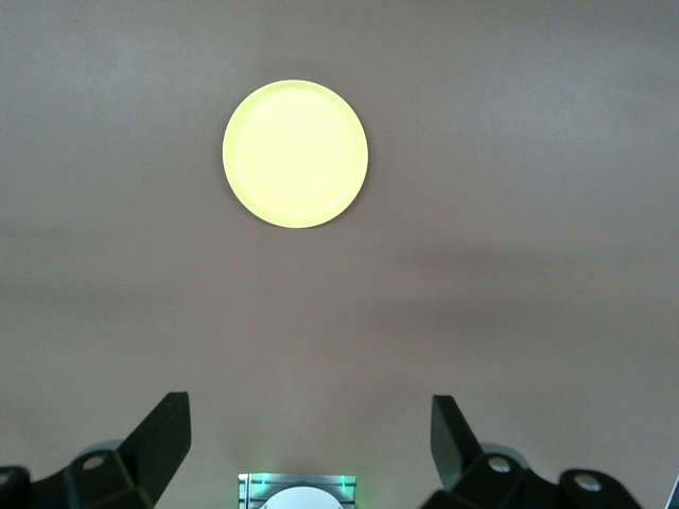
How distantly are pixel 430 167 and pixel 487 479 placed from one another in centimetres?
49.5

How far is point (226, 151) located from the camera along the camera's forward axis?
1.703 ft

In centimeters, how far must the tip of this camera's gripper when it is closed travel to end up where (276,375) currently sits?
48.7

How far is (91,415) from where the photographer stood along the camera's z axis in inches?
24.71

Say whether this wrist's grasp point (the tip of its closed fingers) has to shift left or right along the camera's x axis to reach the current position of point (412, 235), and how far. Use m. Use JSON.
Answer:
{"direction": "right", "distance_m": 0.109}

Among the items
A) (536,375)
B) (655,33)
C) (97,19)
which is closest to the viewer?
(97,19)

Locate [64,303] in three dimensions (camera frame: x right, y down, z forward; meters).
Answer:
(-0.394, 0.068, 0.577)

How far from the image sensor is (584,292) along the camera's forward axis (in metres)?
0.617

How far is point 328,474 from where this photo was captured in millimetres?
683

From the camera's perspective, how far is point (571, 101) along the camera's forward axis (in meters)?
0.541

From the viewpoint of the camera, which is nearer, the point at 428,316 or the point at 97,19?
the point at 97,19

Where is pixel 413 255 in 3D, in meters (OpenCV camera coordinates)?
(0.101, -0.002, 0.587)

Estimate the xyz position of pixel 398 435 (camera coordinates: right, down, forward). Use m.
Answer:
(0.092, 0.293, 0.669)

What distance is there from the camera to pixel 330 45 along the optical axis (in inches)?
19.94

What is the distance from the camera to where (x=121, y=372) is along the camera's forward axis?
61.1cm

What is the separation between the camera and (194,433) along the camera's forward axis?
64.6 cm

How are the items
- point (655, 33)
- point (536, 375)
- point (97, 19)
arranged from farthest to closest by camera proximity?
point (536, 375), point (655, 33), point (97, 19)

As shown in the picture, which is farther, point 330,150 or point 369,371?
point 369,371

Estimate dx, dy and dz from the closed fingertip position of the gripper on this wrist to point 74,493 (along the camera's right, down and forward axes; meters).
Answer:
(-0.052, -0.004, -0.068)

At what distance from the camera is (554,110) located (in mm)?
543

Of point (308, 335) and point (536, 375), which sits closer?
point (308, 335)

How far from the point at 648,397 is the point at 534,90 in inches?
21.22

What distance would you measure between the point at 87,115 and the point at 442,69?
45.4cm

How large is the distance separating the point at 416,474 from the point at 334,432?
166 mm

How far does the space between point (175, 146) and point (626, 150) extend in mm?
610

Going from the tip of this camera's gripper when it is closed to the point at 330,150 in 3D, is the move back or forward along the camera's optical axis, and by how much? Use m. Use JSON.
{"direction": "forward", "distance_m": 0.374}

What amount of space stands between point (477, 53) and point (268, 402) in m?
0.577
